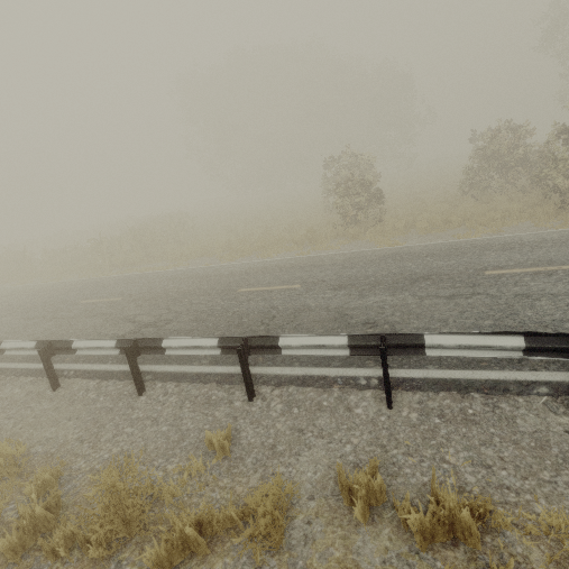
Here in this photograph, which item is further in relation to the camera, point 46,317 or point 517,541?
point 46,317

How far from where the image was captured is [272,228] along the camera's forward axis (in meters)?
20.4

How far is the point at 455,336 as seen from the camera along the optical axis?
4505 millimetres

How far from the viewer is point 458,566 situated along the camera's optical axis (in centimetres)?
297

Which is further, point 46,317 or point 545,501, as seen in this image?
point 46,317

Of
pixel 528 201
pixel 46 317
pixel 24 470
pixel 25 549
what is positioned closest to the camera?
pixel 25 549

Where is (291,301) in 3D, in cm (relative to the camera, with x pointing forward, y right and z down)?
(827, 14, 36)

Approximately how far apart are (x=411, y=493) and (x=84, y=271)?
19946 mm

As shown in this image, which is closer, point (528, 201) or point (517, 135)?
point (528, 201)

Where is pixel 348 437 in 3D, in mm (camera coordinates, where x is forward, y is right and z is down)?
(4418, 748, 1790)

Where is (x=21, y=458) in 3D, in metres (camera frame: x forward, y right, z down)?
(5.02, -3.69, 2.42)

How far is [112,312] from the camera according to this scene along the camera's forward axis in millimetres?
9892

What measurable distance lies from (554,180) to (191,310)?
1248 cm

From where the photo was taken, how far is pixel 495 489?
351cm

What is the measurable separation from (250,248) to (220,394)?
10455 mm

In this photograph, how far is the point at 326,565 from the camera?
10.2 ft

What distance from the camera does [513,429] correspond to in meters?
4.14

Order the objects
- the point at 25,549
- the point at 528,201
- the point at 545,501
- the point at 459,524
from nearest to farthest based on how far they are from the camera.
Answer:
the point at 459,524 → the point at 545,501 → the point at 25,549 → the point at 528,201

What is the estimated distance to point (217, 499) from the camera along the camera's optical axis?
388 cm

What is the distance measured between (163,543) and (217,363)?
323 cm
